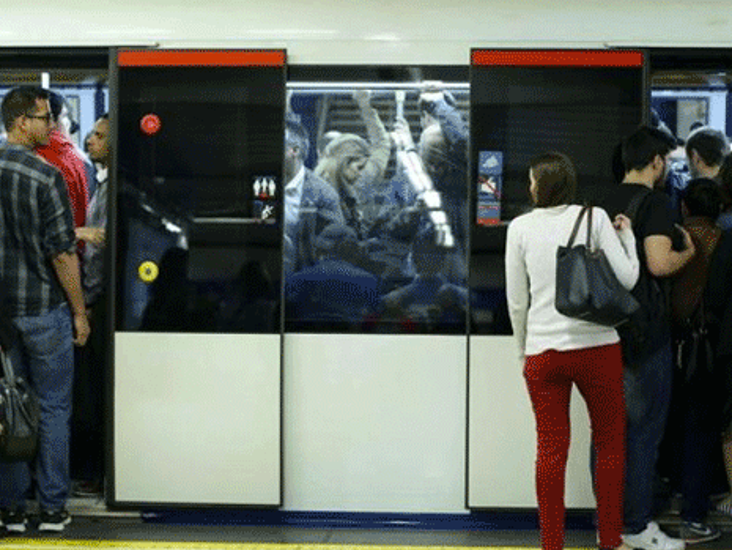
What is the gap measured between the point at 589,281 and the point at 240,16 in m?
1.94

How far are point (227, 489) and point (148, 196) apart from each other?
122 cm

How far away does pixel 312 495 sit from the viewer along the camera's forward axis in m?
6.51

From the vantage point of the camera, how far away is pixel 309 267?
653 centimetres

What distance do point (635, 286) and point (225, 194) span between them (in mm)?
1709

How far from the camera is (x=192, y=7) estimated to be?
658cm

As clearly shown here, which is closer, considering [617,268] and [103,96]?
[617,268]

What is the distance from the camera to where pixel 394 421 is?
21.1 feet

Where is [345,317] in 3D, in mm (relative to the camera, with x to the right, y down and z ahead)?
(-81, 169, 6496)

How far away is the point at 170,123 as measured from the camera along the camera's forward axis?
6584 mm

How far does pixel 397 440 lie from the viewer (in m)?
6.43

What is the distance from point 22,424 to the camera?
20.4 feet

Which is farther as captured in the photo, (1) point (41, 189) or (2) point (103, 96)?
(2) point (103, 96)

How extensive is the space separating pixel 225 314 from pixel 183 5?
4.11ft

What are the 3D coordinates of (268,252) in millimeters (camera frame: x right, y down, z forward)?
(-389, -88, 6520)

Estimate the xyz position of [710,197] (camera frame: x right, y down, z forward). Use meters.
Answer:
(1.36, -0.30, 6.40)

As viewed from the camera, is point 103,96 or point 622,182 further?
point 103,96

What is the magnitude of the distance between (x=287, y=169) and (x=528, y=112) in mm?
987

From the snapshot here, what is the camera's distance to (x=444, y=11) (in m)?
6.48

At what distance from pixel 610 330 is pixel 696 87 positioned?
6.91 feet

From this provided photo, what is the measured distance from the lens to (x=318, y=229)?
21.4ft
